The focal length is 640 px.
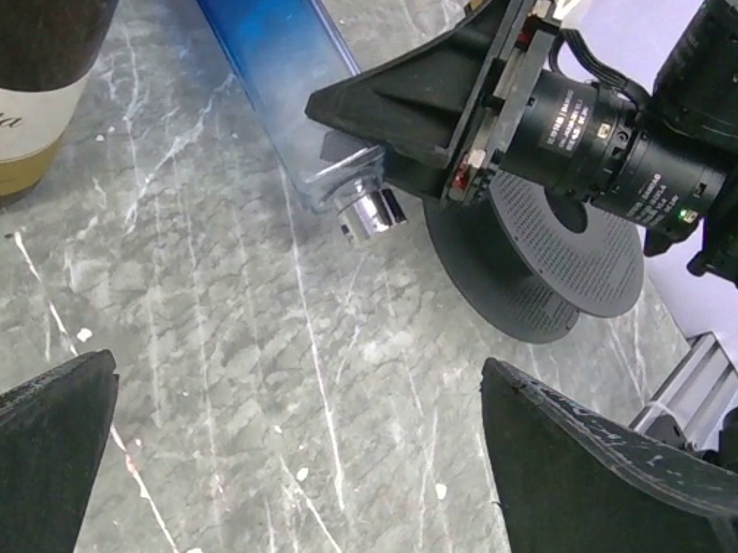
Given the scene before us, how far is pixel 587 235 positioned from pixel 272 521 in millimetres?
345

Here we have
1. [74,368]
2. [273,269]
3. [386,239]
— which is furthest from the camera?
[386,239]

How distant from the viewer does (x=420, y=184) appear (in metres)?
0.366

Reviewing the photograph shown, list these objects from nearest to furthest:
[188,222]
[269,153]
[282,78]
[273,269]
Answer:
[282,78]
[188,222]
[273,269]
[269,153]

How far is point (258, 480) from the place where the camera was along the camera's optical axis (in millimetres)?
339

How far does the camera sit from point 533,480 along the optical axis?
113mm

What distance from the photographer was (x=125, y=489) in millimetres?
294

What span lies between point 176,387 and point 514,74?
235 millimetres

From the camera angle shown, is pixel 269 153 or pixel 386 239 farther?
pixel 386 239

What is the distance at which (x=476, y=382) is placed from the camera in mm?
478

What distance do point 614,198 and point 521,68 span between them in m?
0.083

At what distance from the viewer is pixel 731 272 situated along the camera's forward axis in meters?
0.328

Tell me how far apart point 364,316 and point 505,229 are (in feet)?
0.393

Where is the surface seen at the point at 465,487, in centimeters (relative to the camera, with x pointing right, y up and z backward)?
(6.5, -14.3, -42.9)

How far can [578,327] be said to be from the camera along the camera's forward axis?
0.594 m

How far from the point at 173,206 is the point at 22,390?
0.278m

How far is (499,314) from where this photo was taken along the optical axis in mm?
522

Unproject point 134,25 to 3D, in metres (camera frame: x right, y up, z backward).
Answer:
(-0.155, 0.165, -0.410)

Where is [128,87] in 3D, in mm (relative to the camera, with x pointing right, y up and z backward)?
(-151, 118, -388)

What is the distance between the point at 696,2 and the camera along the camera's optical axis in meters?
0.669

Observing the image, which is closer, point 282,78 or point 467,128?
point 467,128

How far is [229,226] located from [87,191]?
87 millimetres
